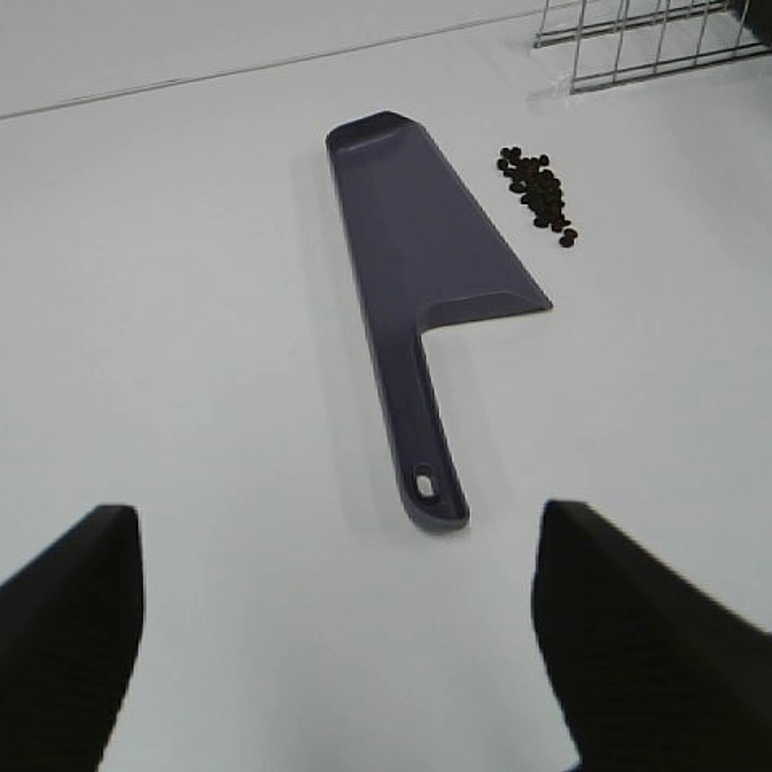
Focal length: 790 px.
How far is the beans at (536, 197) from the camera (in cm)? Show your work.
Actual span: about 3.2 cm
Opposite edges: (523, 205), (560, 184)
Span in the image = sqrt((560 - 523)^2 + (205 - 184)^2) = 43 px
Depth = focal length * actual span / span in the image = 790 * 3.2 / 43 = 58.8 cm
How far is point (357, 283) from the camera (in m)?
0.503
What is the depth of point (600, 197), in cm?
55.7
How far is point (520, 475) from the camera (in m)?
0.419
